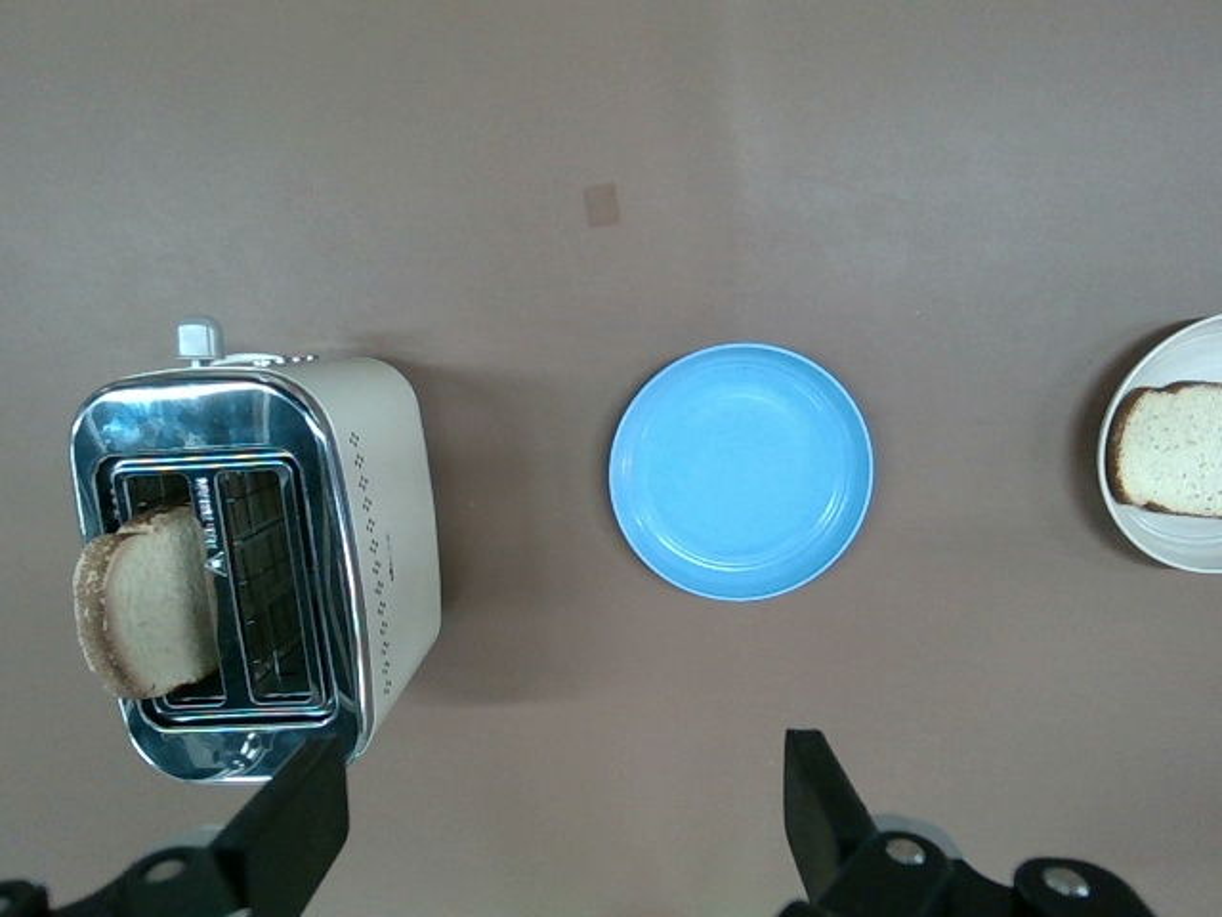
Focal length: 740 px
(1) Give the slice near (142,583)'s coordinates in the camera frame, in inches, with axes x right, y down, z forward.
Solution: (-10.0, 2.5, 15.5)
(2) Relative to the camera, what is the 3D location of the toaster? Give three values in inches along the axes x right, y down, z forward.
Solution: (-6.9, -0.2, 15.8)
